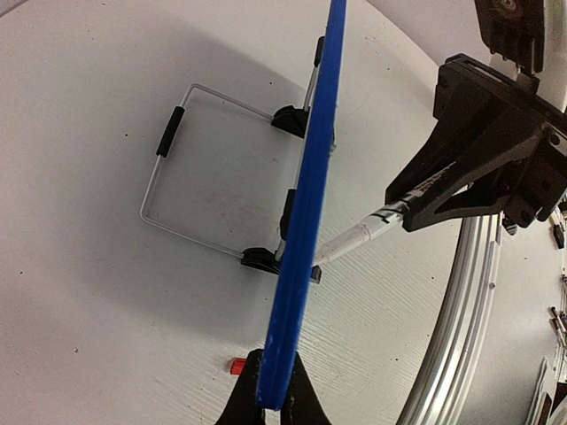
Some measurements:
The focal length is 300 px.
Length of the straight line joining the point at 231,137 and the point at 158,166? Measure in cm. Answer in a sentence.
The vector from the point at 231,137 to the point at 158,166 has a length of 8.2 cm.
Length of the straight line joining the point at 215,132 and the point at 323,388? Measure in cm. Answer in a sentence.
The vector from the point at 215,132 to the point at 323,388 has a length of 27.9 cm.
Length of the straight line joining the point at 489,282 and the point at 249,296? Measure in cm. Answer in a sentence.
The vector from the point at 489,282 to the point at 249,296 has a length of 38.8 cm.
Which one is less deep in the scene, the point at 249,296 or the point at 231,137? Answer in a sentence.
Of the two, the point at 249,296 and the point at 231,137, the one nearest the camera is the point at 249,296.
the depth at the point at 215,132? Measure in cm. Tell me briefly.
The depth of the point at 215,132 is 29.7 cm.
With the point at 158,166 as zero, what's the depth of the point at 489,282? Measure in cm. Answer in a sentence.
The depth gap between the point at 158,166 and the farther point at 489,282 is 12.6 cm.
